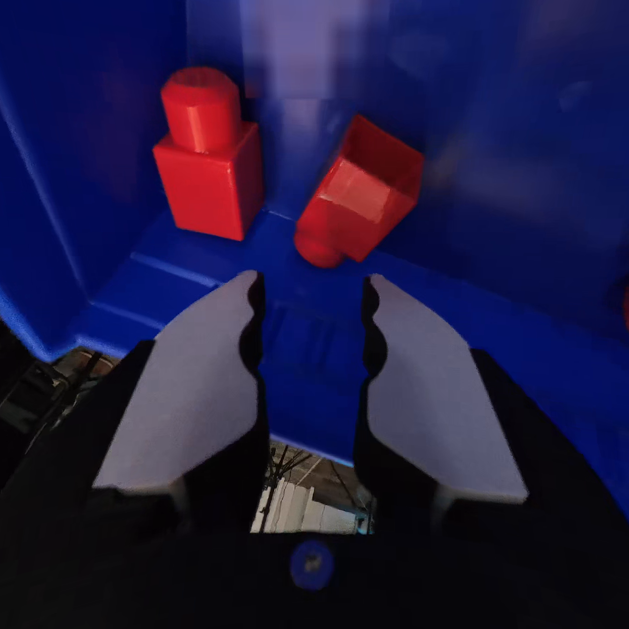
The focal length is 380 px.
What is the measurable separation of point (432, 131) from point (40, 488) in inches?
5.92

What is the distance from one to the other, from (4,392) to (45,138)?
2.608 feet

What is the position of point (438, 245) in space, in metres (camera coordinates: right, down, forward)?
(0.060, -0.033, 0.178)

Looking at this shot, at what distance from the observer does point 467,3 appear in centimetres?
10.7

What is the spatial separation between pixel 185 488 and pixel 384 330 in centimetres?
5.9

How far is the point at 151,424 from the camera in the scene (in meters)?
0.073

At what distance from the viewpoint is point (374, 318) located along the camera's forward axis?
10.3 cm

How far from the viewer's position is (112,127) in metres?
0.119

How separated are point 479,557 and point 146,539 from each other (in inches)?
1.85

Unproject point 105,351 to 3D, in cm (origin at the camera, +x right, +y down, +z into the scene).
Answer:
(-7.8, 1.4, 14.3)

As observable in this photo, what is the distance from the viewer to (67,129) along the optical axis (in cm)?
10.3

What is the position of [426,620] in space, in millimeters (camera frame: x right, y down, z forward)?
(13, 36, 46)

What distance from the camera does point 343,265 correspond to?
0.596ft

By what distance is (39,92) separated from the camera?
3.57 inches

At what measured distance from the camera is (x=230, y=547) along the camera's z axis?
0.052m

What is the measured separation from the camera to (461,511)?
6.2cm
